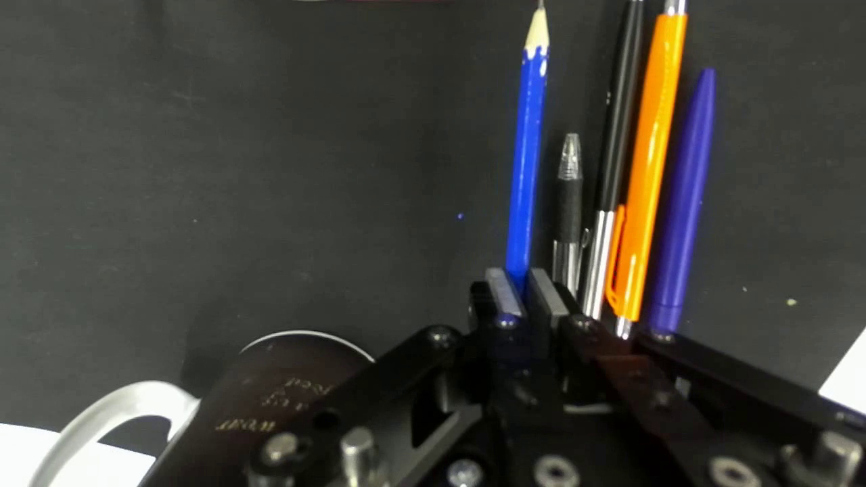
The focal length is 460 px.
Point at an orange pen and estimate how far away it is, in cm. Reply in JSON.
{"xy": [649, 170], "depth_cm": 16.8}
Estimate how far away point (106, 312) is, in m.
0.211
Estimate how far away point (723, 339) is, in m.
0.200
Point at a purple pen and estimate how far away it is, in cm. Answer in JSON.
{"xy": [687, 197], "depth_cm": 17.1}
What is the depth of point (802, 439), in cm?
9.1
